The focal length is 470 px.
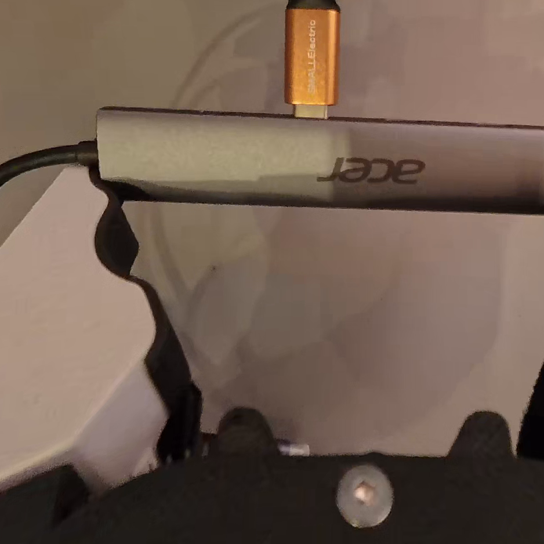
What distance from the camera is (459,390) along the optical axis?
20.5 cm

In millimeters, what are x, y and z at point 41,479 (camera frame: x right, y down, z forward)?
(-25, 22, 67)

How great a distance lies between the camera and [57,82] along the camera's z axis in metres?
0.225

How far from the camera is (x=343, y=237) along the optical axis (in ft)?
0.698

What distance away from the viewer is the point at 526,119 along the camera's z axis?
0.211 metres

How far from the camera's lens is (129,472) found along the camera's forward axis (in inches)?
3.07

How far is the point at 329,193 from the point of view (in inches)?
4.13

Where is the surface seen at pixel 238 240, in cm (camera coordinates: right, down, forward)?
(-1.2, -1.7, 21.5)

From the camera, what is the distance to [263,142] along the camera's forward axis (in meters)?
0.102

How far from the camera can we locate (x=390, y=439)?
206 mm

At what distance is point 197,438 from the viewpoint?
21.0 centimetres

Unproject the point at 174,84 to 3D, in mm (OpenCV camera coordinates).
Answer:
(-45, -92, 222)
